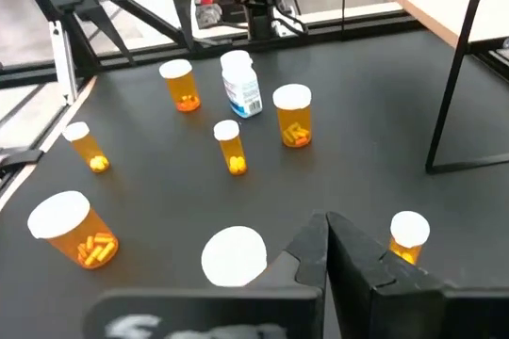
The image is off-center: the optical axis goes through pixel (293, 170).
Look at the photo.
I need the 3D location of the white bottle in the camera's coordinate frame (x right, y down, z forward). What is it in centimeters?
(-7.5, -13.0, 41.7)

